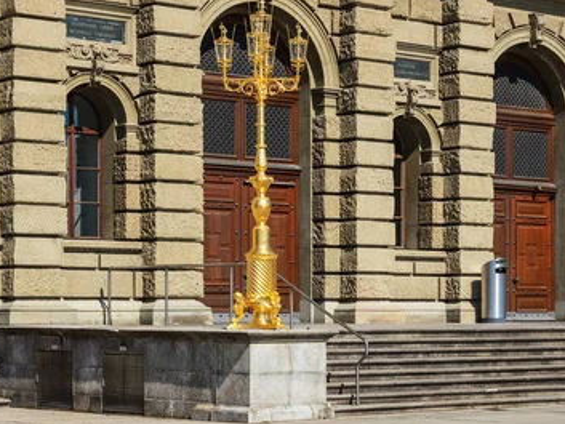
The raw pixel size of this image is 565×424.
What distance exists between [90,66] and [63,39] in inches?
36.1

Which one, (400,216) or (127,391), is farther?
(400,216)

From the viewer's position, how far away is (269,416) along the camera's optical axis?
23.7m

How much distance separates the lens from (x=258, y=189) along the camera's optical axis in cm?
2539

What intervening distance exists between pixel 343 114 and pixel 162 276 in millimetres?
5547

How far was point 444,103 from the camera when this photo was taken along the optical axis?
35.2 metres

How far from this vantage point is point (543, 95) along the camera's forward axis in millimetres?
37848

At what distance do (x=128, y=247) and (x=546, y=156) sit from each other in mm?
11661

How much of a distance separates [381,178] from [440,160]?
84.9 inches

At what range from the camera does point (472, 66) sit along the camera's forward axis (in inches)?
1380

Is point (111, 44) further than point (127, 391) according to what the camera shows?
Yes

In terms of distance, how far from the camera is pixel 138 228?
3031 centimetres

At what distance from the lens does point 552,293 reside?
3786 cm

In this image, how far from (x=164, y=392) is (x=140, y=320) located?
522 centimetres

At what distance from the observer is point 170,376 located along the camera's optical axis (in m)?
24.9

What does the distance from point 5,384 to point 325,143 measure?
853cm

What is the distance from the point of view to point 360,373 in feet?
87.6

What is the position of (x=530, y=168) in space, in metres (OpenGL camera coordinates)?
(5.37, 0.94, -37.61)

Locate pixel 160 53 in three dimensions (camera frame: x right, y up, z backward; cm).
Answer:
(-210, 274, -3021)

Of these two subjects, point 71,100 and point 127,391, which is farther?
point 71,100

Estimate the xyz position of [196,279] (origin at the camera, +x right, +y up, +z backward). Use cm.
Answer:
(-150, -117, -3035)
